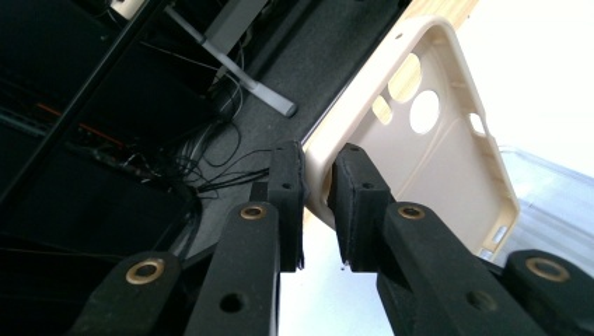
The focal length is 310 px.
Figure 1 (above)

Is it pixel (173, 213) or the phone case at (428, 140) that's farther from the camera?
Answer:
Pixel (173, 213)
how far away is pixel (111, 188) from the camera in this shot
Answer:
1.18 meters
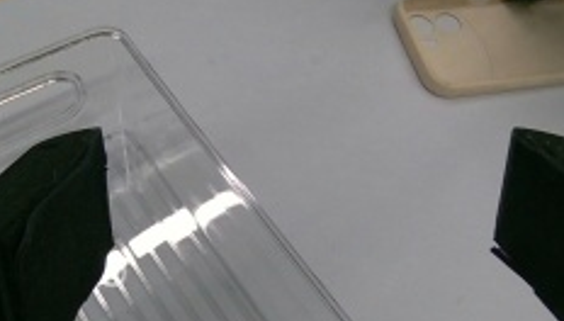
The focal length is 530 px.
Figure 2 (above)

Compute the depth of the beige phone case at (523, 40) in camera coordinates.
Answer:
0.37 meters
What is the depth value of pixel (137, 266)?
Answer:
0.24 meters
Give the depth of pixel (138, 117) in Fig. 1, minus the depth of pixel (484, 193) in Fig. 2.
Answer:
1.18 meters
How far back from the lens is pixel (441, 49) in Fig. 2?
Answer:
0.35 meters
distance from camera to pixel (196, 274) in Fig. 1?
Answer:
0.07 meters
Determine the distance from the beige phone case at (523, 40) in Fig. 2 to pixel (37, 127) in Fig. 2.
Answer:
0.32 meters
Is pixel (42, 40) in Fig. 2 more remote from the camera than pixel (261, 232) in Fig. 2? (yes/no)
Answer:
Yes
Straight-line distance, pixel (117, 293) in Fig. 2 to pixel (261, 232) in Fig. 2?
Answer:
0.07 meters
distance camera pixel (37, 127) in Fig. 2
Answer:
0.27 meters
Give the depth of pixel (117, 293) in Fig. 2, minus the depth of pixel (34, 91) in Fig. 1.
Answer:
-1.02 meters
